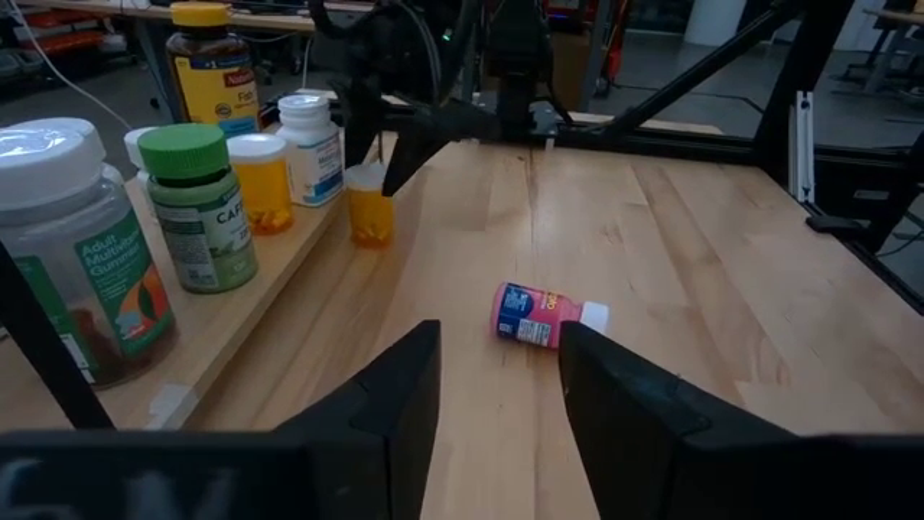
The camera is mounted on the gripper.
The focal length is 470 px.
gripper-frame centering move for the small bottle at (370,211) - 9.4 centimetres left, 4.0 centimetres down
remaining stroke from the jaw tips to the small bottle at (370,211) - 30.0 centimetres
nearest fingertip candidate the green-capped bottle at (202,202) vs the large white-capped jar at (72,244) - The large white-capped jar
